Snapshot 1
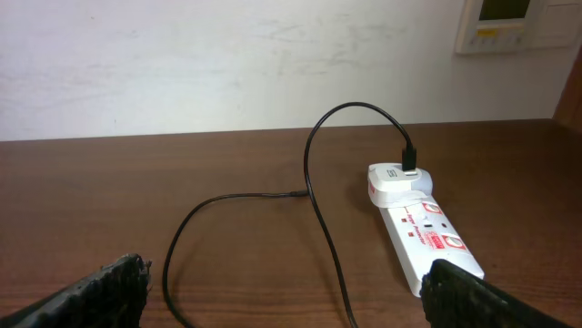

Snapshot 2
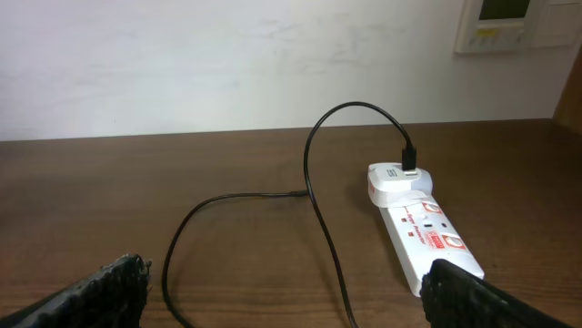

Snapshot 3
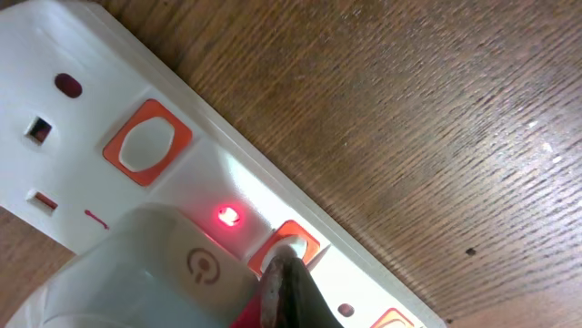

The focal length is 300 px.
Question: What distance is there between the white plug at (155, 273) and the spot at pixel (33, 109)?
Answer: 5.8 centimetres

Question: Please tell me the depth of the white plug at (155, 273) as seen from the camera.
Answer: 6.2 centimetres

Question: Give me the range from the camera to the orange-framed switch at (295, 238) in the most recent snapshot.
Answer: 9.5 centimetres

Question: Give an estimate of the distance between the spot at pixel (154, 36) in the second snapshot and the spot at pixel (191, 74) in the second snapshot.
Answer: 8.9 centimetres

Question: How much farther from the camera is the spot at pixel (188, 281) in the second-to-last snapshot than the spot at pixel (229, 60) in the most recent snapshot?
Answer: 20.3 centimetres

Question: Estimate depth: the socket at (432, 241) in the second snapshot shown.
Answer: 29.7 centimetres

